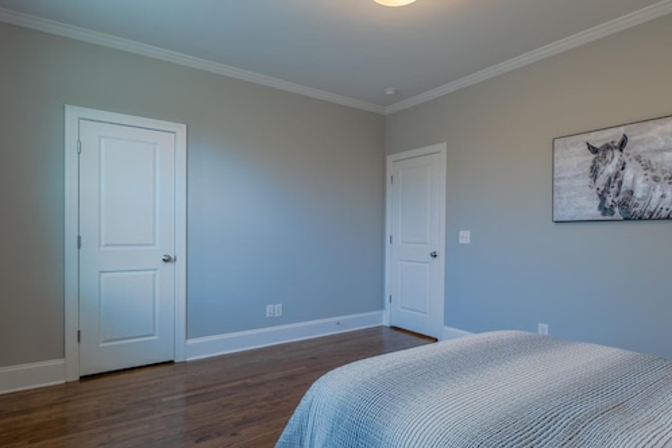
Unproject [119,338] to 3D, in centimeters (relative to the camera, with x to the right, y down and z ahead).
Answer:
(-175, 93, 309)

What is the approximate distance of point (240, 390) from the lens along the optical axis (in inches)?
107

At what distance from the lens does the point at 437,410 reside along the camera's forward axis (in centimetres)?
103

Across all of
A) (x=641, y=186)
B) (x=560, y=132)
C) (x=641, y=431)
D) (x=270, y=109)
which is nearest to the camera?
(x=641, y=431)

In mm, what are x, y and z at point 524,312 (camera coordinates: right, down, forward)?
(1630, 770, 3297)

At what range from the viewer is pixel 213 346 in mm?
3498

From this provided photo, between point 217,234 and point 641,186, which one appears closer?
point 641,186

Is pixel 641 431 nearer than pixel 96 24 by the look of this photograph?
Yes

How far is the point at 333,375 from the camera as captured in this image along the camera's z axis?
4.43 feet

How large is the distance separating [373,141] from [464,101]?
1.18m

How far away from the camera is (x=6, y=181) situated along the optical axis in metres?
2.73

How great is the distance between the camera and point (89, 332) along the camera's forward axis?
2.98m

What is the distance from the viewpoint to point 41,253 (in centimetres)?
283

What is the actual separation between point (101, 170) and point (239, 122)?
1263 millimetres

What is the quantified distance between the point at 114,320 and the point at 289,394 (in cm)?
157

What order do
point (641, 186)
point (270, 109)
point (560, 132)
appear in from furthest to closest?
1. point (270, 109)
2. point (560, 132)
3. point (641, 186)

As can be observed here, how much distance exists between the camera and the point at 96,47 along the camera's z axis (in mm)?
3075

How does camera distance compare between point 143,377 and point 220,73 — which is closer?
point 143,377

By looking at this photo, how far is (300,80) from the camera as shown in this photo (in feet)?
12.8

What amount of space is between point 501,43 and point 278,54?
1815 mm

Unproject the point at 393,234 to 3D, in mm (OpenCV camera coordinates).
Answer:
(686, 129, 4612)

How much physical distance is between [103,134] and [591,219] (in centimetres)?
380

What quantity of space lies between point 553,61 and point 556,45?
0.12 m
